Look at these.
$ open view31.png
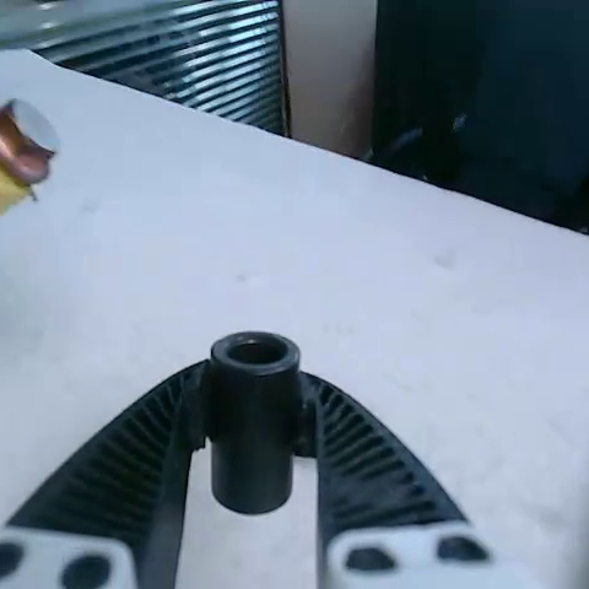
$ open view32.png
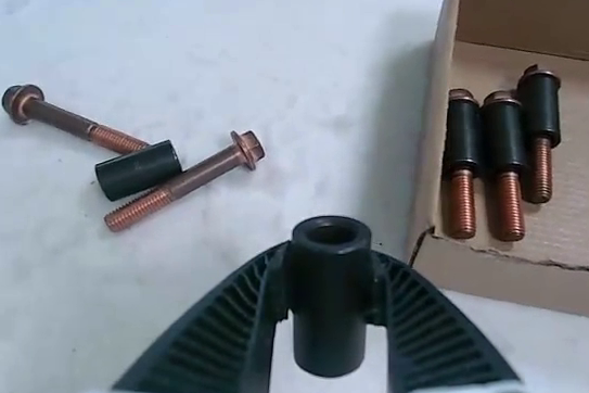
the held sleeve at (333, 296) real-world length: 0.042 metres
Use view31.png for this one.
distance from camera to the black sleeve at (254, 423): 0.116 metres
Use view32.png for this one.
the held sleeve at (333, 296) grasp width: 0.023 metres
